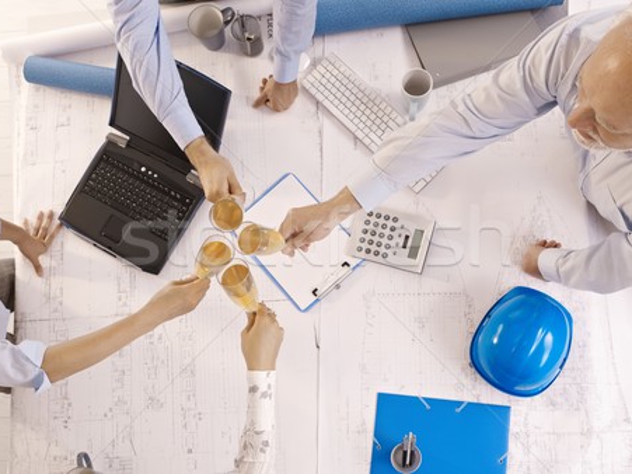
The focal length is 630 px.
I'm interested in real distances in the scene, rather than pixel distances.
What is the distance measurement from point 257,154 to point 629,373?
34.0 inches

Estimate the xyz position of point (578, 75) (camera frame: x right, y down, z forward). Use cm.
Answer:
(42, -26, 102)

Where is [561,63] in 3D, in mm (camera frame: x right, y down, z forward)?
(413, -291, 1059)

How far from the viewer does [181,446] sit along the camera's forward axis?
1.24 metres

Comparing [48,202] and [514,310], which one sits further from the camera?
[48,202]

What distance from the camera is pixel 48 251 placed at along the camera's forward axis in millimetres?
1350

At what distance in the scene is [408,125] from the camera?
121cm

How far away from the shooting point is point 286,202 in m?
1.32

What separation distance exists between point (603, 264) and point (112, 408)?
98cm

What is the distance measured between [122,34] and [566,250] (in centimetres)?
94

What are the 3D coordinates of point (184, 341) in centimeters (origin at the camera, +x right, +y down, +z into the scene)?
(-27, 21, 128)

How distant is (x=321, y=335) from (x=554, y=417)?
47cm

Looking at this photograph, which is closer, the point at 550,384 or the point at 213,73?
the point at 550,384

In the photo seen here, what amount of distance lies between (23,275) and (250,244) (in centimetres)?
53

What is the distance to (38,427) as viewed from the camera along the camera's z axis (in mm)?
1279

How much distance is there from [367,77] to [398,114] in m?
0.12

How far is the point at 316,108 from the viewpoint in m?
1.37

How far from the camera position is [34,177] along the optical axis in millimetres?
1396

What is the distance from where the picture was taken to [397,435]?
121cm

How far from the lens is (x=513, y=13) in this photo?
1353 millimetres
